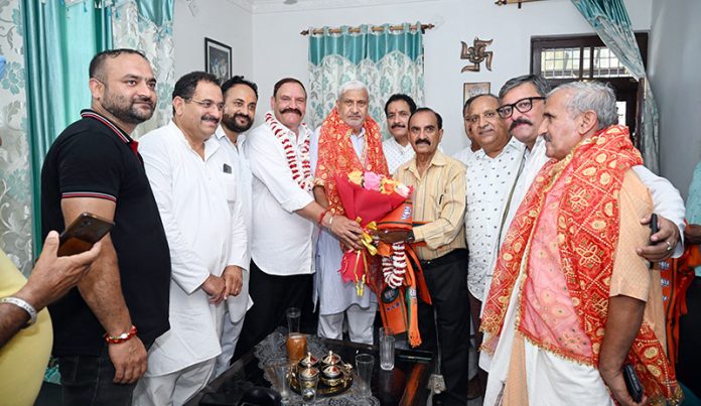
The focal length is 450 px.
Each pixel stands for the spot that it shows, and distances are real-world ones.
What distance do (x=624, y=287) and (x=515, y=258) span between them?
0.43 m

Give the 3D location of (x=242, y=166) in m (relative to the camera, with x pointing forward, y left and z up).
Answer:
(2.65, 0.63, 0.21)

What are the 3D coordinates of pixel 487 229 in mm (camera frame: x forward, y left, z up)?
(2430, -738, -140)

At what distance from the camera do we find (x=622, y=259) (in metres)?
1.33

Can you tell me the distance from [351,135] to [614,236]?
1811 millimetres

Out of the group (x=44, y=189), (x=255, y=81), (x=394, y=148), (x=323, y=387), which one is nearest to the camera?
(x=44, y=189)

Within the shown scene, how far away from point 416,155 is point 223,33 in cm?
280

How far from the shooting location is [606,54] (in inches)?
175

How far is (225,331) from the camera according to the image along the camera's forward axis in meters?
2.65

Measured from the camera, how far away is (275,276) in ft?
9.03

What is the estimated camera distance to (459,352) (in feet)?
8.70

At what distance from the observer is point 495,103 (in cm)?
253

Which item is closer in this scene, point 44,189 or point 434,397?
point 44,189

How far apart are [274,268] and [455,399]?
51.4 inches

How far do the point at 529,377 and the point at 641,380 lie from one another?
35 centimetres

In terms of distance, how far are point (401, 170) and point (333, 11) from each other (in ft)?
9.22

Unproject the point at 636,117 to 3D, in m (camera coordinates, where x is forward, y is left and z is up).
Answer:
(4.32, -2.73, 0.82)

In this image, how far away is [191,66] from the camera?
4039 millimetres

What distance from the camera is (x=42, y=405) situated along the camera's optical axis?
242cm

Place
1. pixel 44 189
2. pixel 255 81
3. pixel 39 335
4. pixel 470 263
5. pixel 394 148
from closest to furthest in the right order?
pixel 39 335 < pixel 44 189 < pixel 470 263 < pixel 394 148 < pixel 255 81

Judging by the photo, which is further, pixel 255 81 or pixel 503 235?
pixel 255 81

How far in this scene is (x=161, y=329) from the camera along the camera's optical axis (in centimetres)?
170
